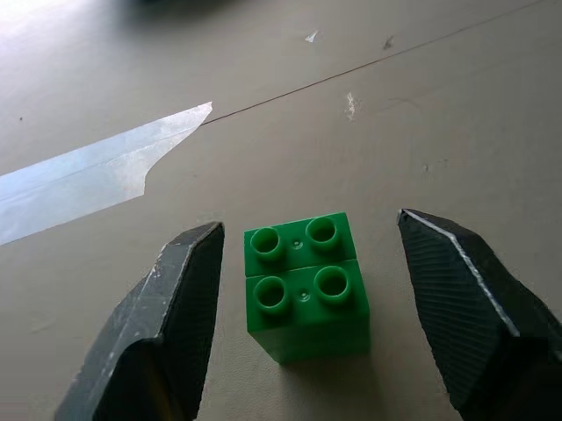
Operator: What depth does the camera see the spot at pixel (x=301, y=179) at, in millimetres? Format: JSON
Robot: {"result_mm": 167}
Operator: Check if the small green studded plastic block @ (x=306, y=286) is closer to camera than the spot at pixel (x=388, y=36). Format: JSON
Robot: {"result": true}
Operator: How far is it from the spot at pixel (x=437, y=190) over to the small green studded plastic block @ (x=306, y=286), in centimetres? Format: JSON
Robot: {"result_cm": 8.2}
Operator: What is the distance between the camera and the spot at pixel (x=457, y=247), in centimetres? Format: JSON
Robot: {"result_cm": 7.3}
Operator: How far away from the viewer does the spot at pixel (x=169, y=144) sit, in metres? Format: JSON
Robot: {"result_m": 0.210}
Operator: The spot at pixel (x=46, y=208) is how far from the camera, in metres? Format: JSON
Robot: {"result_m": 0.202}
